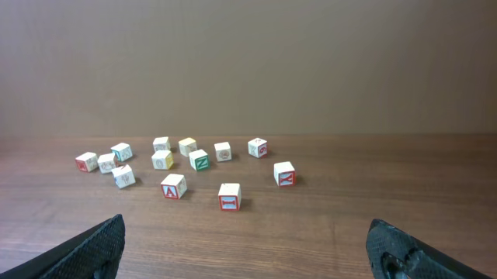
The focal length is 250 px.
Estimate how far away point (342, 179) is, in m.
0.437
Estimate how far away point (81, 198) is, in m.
0.444
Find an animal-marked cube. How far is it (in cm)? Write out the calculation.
Position in the image: (230, 190)
Endpoints: (229, 184), (229, 210)
Size in the image = 210 - 184 = 26 px
Real size ≈ 4.0 cm
Depth = focal length * real size / size in the image = 250 * 4.0 / 26 = 38.5 cm
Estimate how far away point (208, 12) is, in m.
0.525
